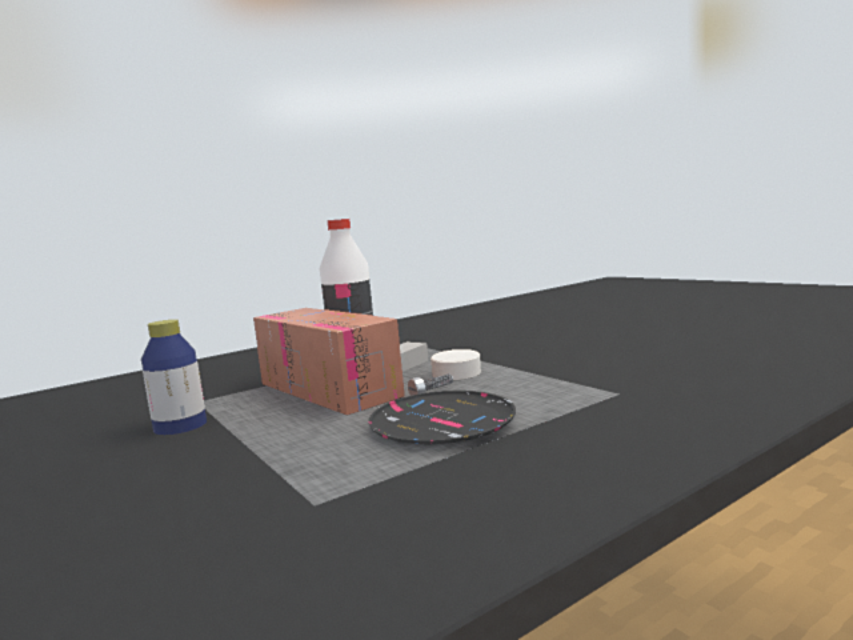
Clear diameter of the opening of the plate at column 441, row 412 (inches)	5.3 inches
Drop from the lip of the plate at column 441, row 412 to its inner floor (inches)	0.3 inches
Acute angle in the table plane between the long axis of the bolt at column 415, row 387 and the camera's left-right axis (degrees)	34 deg
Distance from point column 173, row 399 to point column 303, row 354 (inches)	5.5 inches
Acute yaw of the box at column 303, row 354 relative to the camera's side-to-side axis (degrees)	50 deg
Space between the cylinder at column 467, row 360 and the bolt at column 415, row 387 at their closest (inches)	1.0 inches
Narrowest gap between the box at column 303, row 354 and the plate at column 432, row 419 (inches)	1.1 inches
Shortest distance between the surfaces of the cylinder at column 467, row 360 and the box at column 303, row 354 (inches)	2.6 inches
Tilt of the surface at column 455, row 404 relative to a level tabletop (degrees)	3 deg
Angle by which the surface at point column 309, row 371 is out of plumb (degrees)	0 deg
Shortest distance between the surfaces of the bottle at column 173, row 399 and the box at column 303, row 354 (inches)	4.0 inches
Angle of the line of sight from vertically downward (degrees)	80 deg
